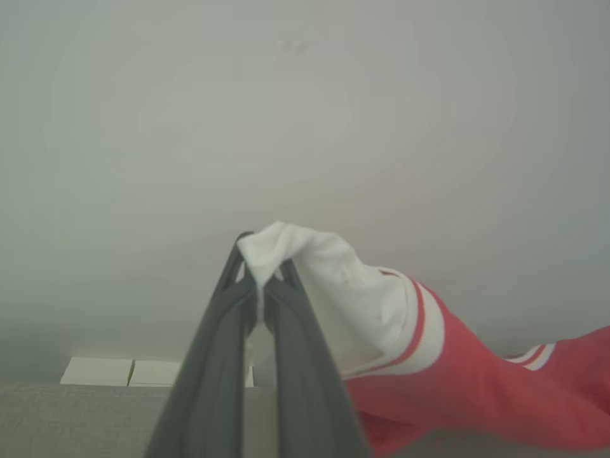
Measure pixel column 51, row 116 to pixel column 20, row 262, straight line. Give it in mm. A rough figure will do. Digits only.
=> 196
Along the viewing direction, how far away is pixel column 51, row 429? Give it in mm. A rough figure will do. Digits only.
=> 197
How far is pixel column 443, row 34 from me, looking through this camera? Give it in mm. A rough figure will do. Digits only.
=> 273
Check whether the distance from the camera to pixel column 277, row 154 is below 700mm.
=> Yes.
